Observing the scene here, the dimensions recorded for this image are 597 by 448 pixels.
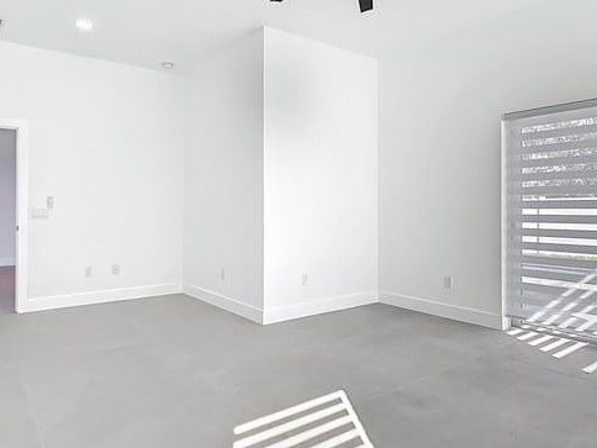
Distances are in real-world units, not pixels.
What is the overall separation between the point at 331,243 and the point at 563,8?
123 inches

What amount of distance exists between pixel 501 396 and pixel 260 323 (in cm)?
239

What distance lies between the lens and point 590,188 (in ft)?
11.6

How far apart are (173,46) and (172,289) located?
3.08m

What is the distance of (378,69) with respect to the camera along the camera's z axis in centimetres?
537

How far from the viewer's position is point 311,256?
4.87 metres

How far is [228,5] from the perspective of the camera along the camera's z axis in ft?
12.9

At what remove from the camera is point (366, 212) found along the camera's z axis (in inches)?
211

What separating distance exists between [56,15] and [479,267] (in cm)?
466

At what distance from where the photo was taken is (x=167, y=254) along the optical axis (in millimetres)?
6104

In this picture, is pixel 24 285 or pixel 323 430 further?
pixel 24 285

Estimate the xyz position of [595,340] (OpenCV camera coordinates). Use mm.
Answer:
(2455, 957, 3617)

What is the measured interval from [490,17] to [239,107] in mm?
2664

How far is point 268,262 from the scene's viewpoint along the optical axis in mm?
4518

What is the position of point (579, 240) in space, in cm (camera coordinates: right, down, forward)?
(234, 13, 363)

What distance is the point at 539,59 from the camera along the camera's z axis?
3817 millimetres

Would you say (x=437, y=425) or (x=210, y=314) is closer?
(x=437, y=425)

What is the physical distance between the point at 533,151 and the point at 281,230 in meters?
2.49

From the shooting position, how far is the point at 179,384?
3.03 meters

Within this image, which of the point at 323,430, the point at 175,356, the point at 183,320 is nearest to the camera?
the point at 323,430

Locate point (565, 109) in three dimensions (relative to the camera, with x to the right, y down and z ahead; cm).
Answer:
(224, -96, 360)

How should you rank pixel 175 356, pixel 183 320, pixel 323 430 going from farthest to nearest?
pixel 183 320, pixel 175 356, pixel 323 430

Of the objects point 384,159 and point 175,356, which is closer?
point 175,356
